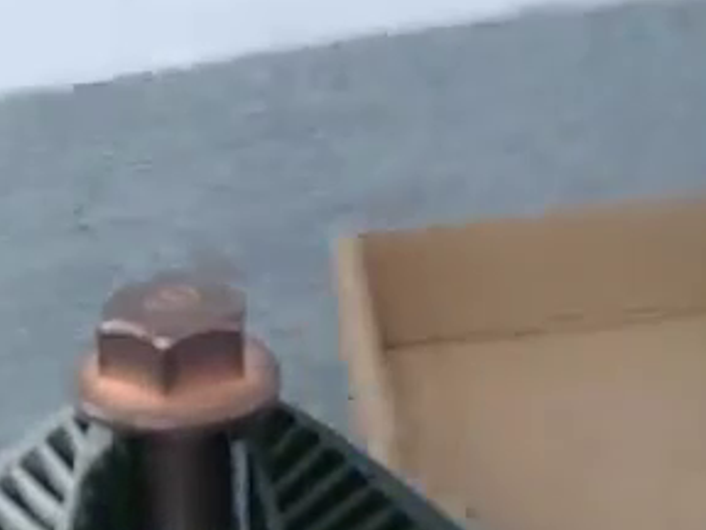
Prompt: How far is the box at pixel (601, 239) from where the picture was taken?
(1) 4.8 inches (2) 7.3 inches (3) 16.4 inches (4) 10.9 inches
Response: (4) 10.9 inches

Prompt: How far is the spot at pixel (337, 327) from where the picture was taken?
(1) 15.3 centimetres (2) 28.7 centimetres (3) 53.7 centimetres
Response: (2) 28.7 centimetres

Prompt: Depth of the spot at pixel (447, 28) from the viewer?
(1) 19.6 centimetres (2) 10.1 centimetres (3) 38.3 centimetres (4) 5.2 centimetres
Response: (3) 38.3 centimetres

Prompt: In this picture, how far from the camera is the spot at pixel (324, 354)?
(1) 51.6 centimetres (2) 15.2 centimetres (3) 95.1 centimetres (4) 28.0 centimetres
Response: (4) 28.0 centimetres

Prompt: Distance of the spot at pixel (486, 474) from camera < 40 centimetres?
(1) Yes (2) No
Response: (1) Yes

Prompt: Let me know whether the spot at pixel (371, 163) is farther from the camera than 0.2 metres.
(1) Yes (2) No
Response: (1) Yes

